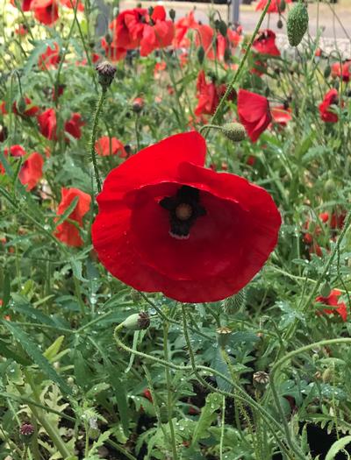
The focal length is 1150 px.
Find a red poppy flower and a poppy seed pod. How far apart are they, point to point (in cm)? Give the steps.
Red poppy flower: pixel (183, 224), depth ~ 47.8 cm
Poppy seed pod: pixel (105, 74), depth ~ 49.9 cm
Offset in the image plane ~ 7.4 cm
Depth offset = 49.9 - 47.8 = 2.1 cm
Total distance = sqrt(offset in the image plane**2 + depth offset**2) = sqrt(7.4**2 + 2.1**2) = 7.7 cm
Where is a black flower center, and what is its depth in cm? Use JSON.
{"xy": [183, 210], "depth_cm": 47.2}
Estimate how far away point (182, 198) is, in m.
0.478
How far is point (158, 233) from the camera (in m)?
0.462
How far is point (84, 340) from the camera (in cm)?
59.2
